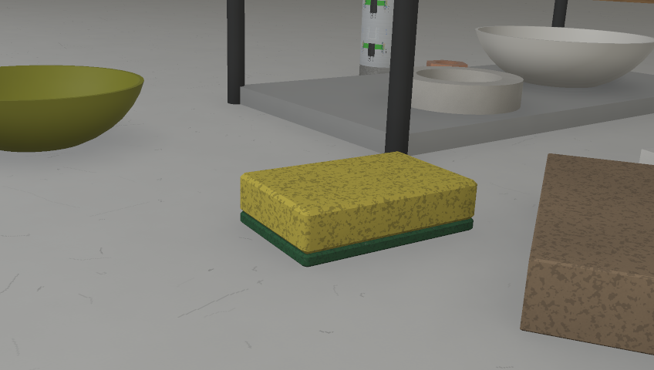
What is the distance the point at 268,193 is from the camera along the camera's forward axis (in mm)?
334

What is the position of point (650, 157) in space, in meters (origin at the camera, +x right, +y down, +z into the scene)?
(0.197, -0.017, 0.425)

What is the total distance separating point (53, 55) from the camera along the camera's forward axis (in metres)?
0.941

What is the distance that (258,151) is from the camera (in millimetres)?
505

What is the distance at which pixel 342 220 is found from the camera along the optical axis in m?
0.318

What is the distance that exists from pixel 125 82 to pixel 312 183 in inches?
10.45

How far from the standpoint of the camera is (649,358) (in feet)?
0.822

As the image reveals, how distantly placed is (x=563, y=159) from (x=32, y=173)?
1.055 feet

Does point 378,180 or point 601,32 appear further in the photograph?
point 601,32

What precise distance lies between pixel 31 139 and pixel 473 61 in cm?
73.5

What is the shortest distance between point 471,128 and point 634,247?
0.277 m

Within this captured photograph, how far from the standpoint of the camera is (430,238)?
353 mm

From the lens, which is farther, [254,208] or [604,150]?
[604,150]

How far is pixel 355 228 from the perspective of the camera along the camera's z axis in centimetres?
32.3

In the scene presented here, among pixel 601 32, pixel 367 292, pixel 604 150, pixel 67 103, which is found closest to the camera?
pixel 367 292

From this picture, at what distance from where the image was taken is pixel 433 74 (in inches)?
25.77

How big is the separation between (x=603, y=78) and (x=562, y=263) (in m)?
0.509

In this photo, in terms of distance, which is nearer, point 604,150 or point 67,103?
point 67,103

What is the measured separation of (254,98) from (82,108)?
0.216 m

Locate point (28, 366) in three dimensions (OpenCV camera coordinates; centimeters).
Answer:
(-10.0, 6.0, 23.2)

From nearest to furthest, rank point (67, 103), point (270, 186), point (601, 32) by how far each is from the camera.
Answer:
1. point (270, 186)
2. point (67, 103)
3. point (601, 32)

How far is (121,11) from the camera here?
1752 mm

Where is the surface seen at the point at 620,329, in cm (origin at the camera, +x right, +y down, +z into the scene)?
(10.7, 5.3, 25.3)
